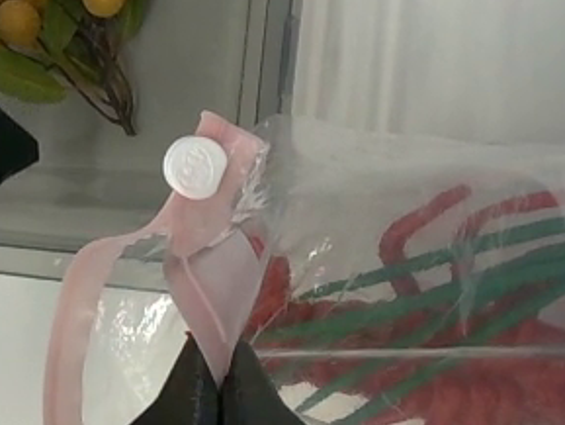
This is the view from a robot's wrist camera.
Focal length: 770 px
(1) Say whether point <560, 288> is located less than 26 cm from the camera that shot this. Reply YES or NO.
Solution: NO.
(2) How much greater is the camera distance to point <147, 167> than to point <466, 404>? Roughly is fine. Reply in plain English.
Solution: The depth of point <147, 167> minus the depth of point <466, 404> comes out to 13 cm.
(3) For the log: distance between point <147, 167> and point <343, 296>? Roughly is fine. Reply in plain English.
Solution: As the crow flies, point <147, 167> to point <343, 296> is 17 cm.
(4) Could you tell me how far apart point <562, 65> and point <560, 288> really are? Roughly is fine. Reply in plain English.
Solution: distance from point <562, 65> to point <560, 288> is roughly 12 cm
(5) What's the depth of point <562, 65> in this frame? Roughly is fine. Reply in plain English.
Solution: From the viewpoint of this photo, point <562, 65> is 39 cm away.
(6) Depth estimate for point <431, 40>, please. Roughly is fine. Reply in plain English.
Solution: The distance between the lens and point <431, 40> is 41 cm.
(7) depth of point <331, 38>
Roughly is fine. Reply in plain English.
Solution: The camera sees point <331, 38> at a depth of 43 cm.
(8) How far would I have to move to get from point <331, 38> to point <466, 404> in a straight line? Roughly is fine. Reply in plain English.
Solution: Measured in 3D, the distance from point <331, 38> to point <466, 404> is 21 cm.
